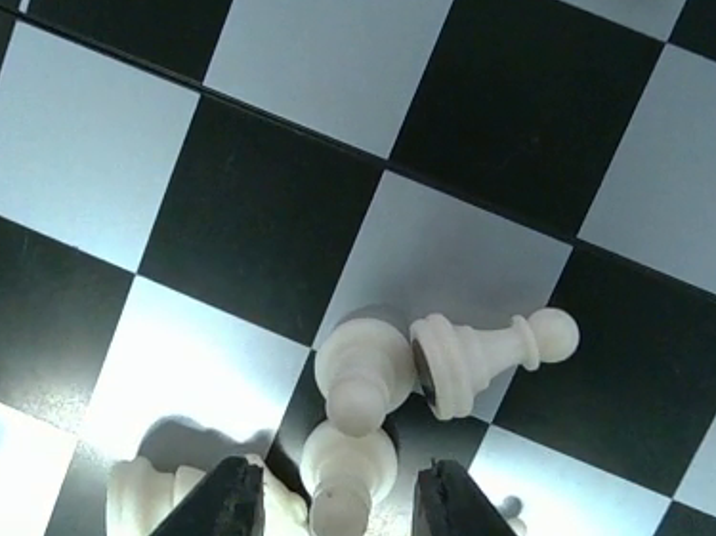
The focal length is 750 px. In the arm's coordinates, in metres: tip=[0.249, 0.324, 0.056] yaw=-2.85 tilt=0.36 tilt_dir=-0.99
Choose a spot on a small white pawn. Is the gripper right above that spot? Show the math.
Small white pawn: at (346, 472)
Going straight down, the gripper lands at: (356, 448)
Offset right in the image: about -0.001 m
Offset up in the image: about -0.005 m
Image right, in the arm's axes = (cos(yaw), sin(yaw)) = (cos(-2.85), sin(-2.85)) = (-0.958, -0.287)
Image up, in the arm's axes = (-sin(yaw), cos(yaw)) = (0.287, -0.958)
Move = offset right * image right + offset up * image up = -0.001 * (-0.958, -0.287) + (-0.005) * (0.287, -0.958) = (0.000, 0.005) m
Target = tip + move = (0.249, 0.324) + (0.000, 0.005) = (0.249, 0.329) m
Length of the move = sqrt(0.000^2 + 0.005^2) = 0.005 m
Lined up (within 0.02 m)? 0.005 < 0.02, so yes
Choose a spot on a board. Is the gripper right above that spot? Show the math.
Board: at (300, 52)
Going straight down, the gripper lands at: (356, 448)
Offset right in the image: about -0.009 m
Offset up in the image: about 0.058 m
Image right, in the arm's axes = (cos(yaw), sin(yaw)) = (cos(-2.85), sin(-2.85)) = (-0.958, -0.287)
Image up, in the arm's axes = (-sin(yaw), cos(yaw)) = (0.287, -0.958)
Move = offset right * image right + offset up * image up = -0.009 * (-0.958, -0.287) + 0.058 * (0.287, -0.958) = (0.025, -0.053) m
Target = tip + move = (0.249, 0.324) + (0.025, -0.053) = (0.274, 0.271) m
Length of the move = sqrt(0.025^2 + (-0.053)^2) = 0.059 m
Lined up (within 0.02 m)? 0.059 >= 0.02, so no
